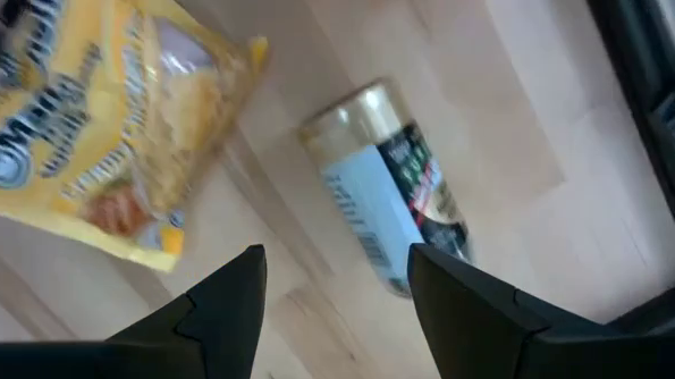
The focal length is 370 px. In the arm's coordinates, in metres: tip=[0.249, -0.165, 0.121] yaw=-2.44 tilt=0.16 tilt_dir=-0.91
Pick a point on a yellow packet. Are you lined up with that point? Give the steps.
Yellow packet: at (98, 129)
Where the gripper would land: (324, 190)
Offset right in the picture ≈ -0.108 m
Offset up in the picture ≈ 0.039 m
Picture right, in the arm's axes = (cos(yaw), sin(yaw)) = (cos(-2.44), sin(-2.44)) = (-0.764, -0.645)
Picture up, in the arm's axes = (-sin(yaw), cos(yaw)) = (0.645, -0.764)
Move = offset right * picture right + offset up * picture up = -0.108 * (-0.764, -0.645) + 0.039 * (0.645, -0.764) = (0.108, 0.040) m
Target = tip + move = (0.249, -0.165) + (0.108, 0.040) = (0.357, -0.125) m
Distance to move = sqrt(0.108^2 + 0.040^2) = 0.115 m
Lined up (within 0.02 m)? 0.115 >= 0.02, so no
